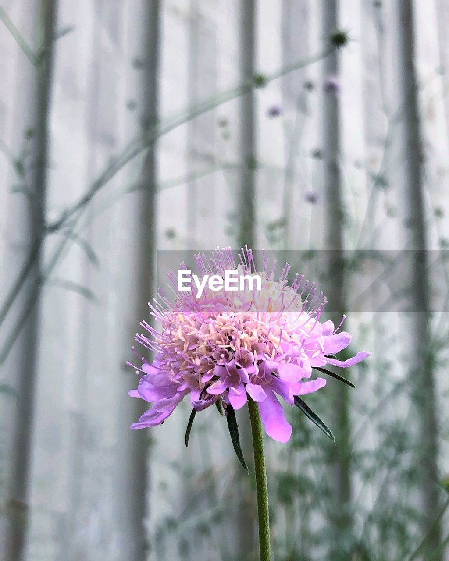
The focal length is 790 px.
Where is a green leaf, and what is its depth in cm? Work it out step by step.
Position in the image: (235, 435)
Endpoints: (228, 405), (248, 472)
Size in the image = sqrt((248 - 228)**2 + (472 - 405)**2) = 70 px
Real size ~ 1.3 cm
Depth = focal length * real size / size in the image = 790 * 1.3 / 70 = 14.7 cm
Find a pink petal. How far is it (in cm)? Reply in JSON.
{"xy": [274, 418], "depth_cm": 14.9}
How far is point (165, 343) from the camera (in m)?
0.164
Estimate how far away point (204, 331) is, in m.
0.160
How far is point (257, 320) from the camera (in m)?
0.161
